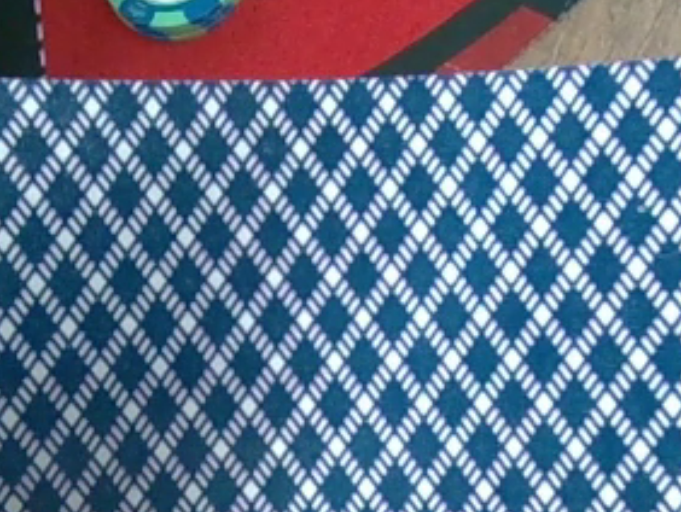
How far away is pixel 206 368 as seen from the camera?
6.5cm

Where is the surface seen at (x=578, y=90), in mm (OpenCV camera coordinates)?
(16, -11, 66)

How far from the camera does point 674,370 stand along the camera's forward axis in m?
0.06

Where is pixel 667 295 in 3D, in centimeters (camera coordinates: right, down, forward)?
(2.2, 0.3, 6.5)

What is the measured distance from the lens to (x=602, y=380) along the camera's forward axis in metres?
0.06

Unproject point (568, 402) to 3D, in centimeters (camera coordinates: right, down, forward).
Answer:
(1.5, 1.0, 6.4)

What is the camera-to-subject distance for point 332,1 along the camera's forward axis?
256mm

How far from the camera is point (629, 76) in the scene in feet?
0.21

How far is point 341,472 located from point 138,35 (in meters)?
0.22

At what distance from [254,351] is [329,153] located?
0.01m

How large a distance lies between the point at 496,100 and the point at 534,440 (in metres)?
0.02

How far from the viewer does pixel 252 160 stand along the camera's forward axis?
0.220 ft

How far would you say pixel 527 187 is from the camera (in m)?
0.07

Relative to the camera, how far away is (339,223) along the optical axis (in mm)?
67

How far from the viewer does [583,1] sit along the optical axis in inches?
9.85

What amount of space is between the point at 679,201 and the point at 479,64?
0.19m

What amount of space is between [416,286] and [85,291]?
2.3 cm
